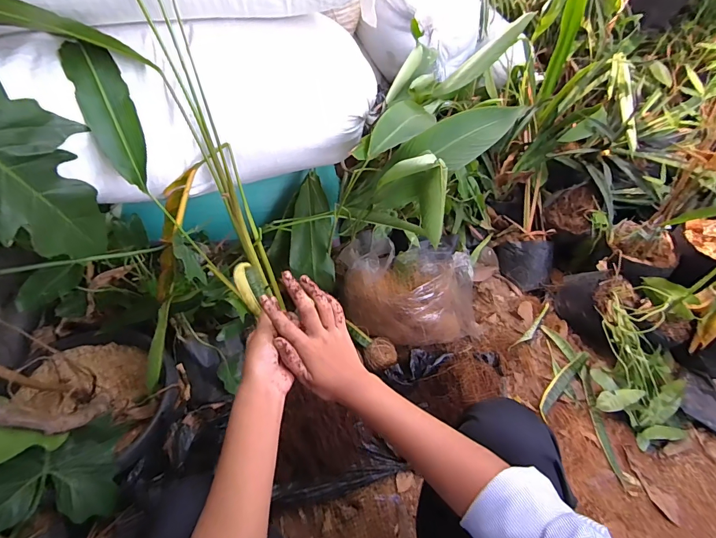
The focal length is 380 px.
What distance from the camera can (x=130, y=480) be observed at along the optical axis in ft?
2.317

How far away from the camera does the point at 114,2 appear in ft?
1.811

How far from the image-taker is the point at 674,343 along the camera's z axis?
932mm

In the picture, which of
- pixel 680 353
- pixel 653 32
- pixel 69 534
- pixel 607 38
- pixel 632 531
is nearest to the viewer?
pixel 69 534

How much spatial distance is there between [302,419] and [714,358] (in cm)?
103.5

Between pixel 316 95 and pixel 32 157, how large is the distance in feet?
1.526

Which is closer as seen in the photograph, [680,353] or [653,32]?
[680,353]

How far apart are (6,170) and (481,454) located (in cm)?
69.2

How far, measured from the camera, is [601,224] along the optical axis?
1.019 meters

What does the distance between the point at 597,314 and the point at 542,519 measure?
0.764 meters

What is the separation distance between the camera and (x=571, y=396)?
933 mm

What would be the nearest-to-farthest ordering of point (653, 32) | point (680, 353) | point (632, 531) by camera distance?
1. point (632, 531)
2. point (680, 353)
3. point (653, 32)

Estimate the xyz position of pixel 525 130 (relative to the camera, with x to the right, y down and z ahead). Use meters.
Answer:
(0.553, -0.457, 1.223)

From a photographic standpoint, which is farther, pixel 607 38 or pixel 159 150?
pixel 607 38

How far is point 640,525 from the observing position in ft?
2.603

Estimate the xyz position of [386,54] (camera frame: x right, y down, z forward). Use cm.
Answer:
(9.4, -69.7, 121.7)

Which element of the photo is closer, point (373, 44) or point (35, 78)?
point (35, 78)

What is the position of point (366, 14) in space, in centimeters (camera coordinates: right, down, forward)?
(1.6, -45.0, 66.2)

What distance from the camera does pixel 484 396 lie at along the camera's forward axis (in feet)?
2.938

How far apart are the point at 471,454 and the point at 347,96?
26.51 inches

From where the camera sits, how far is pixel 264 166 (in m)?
0.732

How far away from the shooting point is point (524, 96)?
1.284 meters

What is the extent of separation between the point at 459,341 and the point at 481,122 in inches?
22.99
